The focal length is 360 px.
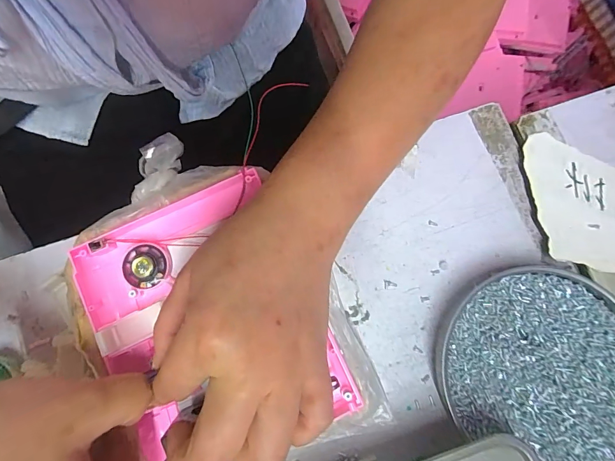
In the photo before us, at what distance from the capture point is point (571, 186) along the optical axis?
0.961 feet

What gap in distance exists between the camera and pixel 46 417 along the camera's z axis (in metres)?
0.149

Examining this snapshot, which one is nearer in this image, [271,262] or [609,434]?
[271,262]

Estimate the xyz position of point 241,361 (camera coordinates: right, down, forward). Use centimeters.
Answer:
(-3.0, 5.7, 16.1)

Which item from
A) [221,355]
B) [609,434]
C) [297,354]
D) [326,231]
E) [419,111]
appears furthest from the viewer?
[609,434]

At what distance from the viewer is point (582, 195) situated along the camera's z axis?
291mm

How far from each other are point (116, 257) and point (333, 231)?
14.7cm

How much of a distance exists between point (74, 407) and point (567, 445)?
0.965 feet

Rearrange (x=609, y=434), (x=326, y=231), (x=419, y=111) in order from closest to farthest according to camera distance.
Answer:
(x=326, y=231) < (x=419, y=111) < (x=609, y=434)

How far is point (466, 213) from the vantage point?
0.961 ft

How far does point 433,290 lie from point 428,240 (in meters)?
0.038

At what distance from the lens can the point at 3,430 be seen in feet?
0.448

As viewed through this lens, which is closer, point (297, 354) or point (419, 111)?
point (297, 354)

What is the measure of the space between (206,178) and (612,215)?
0.981ft

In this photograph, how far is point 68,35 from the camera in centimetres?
18.1

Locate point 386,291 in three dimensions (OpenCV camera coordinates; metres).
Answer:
(0.057, 0.045, 0.281)

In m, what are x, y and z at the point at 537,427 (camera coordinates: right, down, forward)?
(0.151, 0.129, 0.264)

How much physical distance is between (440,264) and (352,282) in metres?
0.067

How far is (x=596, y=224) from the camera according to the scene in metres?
0.285

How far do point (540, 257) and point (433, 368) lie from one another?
0.382 feet

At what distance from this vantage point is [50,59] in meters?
0.189

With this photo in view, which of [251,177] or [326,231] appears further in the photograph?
[251,177]

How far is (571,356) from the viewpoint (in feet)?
0.896
